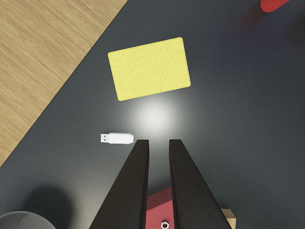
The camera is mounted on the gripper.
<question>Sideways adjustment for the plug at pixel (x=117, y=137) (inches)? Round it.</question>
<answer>Left: 2 inches</answer>
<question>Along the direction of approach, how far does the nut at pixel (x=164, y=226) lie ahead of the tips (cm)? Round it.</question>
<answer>5 centimetres</answer>
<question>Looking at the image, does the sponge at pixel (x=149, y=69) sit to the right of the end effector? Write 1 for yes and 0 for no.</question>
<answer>0</answer>
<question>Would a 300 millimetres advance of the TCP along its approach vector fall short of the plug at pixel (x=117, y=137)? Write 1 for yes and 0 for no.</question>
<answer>0</answer>
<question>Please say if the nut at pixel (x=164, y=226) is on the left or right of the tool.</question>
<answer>Right</answer>
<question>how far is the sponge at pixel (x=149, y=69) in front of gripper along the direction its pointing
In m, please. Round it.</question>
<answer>0.13 metres</answer>
